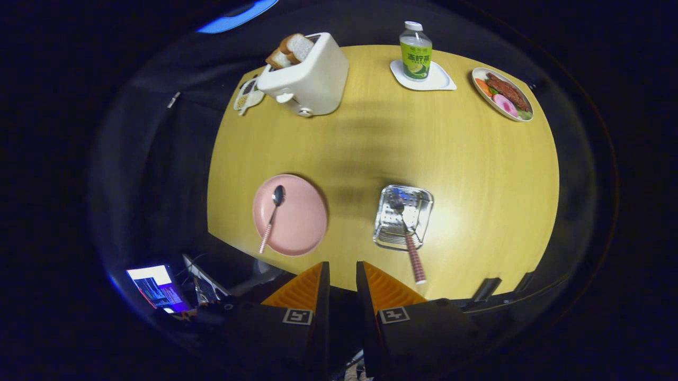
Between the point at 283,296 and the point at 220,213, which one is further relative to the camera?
the point at 220,213

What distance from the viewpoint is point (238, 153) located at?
1.500 feet

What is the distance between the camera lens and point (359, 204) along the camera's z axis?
343 mm

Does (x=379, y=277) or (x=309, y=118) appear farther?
(x=309, y=118)

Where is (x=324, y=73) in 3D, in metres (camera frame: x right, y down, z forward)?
(-0.036, -0.265, 0.240)

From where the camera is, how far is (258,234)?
43.9 centimetres

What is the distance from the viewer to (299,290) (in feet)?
0.296

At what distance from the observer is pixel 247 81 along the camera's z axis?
0.455 metres

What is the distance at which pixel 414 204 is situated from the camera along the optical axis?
29.3 centimetres

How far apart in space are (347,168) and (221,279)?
2.993 ft

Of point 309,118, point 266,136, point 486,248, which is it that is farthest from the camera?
point 266,136

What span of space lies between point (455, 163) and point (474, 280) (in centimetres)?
29.6

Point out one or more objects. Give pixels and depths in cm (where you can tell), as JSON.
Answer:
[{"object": "fork", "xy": [408, 238]}, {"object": "white coaster", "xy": [440, 80]}, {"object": "table", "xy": [476, 174], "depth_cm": 25.9}, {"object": "pink plate", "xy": [304, 223], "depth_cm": 38.0}, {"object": "white toaster", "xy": [312, 80], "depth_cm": 22.5}, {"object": "small dish", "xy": [248, 95], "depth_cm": 43.8}]

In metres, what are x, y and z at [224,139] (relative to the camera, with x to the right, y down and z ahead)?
(-0.429, -0.239, 0.487)

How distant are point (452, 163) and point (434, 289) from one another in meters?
0.302

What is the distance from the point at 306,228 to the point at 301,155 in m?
0.193

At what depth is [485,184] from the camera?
9.93 inches

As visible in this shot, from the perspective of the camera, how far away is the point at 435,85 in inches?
10.75
